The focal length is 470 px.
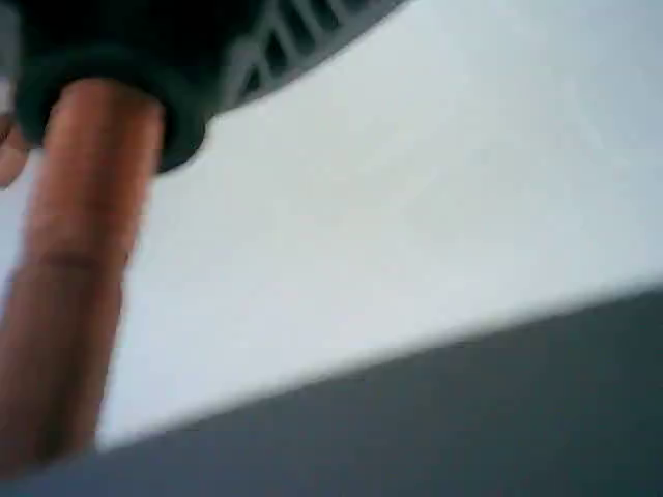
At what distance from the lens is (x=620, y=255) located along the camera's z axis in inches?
10.91

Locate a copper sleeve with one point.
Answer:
(73, 281)

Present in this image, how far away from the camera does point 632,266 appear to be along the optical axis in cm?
27.1
